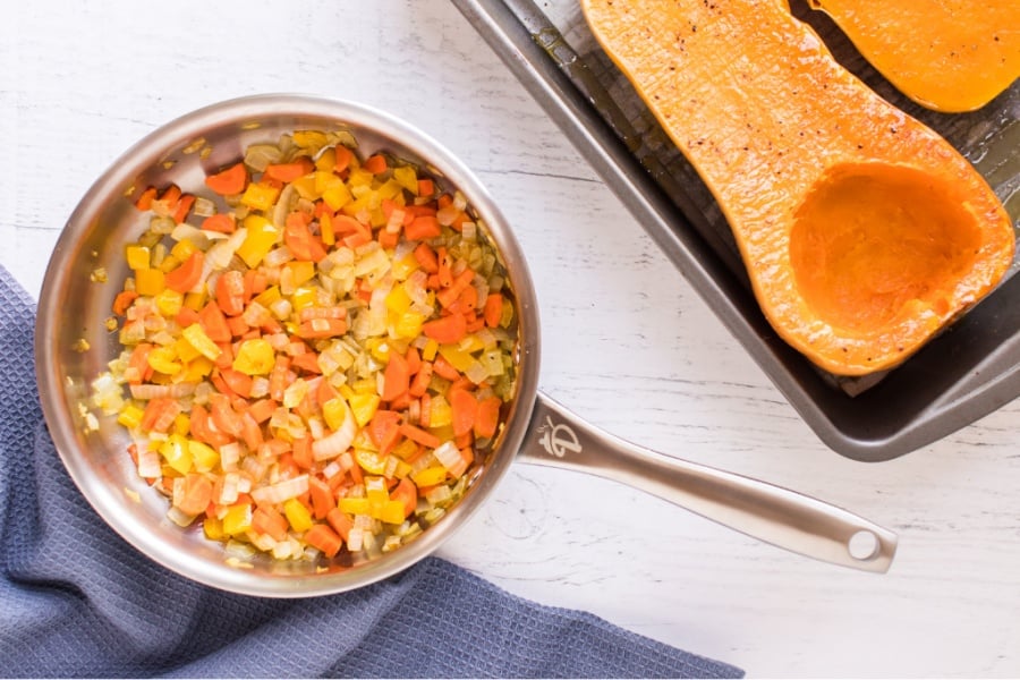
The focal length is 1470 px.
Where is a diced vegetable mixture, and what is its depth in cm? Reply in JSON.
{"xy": [311, 351], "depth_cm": 75.6}
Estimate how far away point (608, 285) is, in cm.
77.8
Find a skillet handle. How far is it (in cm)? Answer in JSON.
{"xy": [708, 491], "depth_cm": 69.3}
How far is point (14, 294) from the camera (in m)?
0.760
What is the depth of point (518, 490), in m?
0.789
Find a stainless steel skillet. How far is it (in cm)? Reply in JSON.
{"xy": [525, 421], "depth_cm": 71.3}
